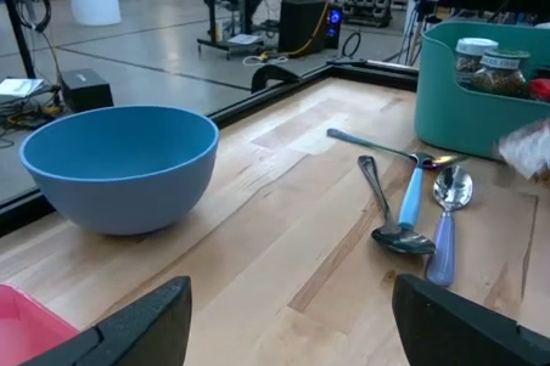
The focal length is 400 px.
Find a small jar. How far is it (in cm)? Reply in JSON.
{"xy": [497, 79], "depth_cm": 42.1}
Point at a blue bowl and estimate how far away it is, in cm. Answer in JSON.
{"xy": [118, 162], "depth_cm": 37.2}
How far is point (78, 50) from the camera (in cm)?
466.5
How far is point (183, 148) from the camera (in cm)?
36.6
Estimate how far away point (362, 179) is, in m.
0.407
